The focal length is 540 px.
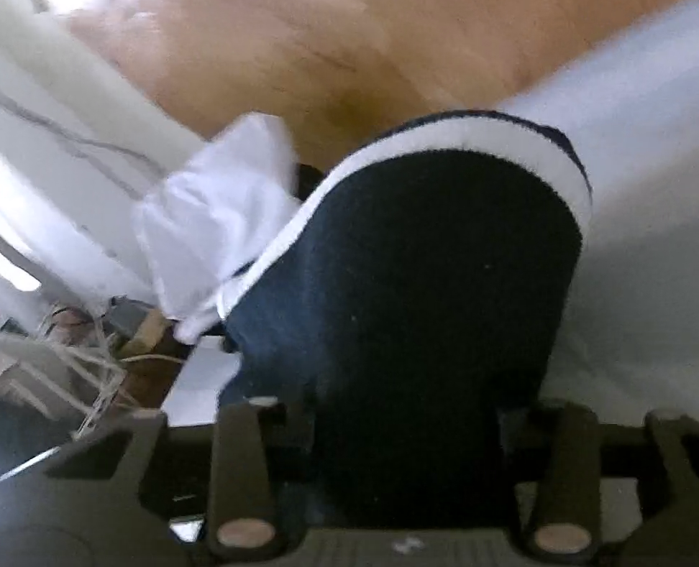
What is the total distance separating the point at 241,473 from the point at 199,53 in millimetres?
604

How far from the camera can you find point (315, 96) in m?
0.55

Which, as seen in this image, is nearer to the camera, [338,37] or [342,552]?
[342,552]

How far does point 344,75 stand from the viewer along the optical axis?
51.1 centimetres

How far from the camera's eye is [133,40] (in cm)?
59.5

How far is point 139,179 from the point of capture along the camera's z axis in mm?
842

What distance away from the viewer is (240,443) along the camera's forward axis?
83 mm

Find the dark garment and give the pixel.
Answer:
[438,295]

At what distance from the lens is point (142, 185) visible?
2.764 ft

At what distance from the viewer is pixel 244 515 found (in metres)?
0.06

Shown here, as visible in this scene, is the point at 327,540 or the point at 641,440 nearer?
the point at 327,540

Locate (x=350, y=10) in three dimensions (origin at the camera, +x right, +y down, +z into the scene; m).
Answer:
(-0.005, -0.254, 0.456)

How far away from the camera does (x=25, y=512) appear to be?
5.8 centimetres

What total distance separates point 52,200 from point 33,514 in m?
0.88

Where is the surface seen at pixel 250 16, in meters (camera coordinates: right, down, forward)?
(-0.112, -0.279, 0.515)

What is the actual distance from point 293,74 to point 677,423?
21.28 inches

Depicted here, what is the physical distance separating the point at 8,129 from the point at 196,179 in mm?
576

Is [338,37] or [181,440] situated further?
[338,37]
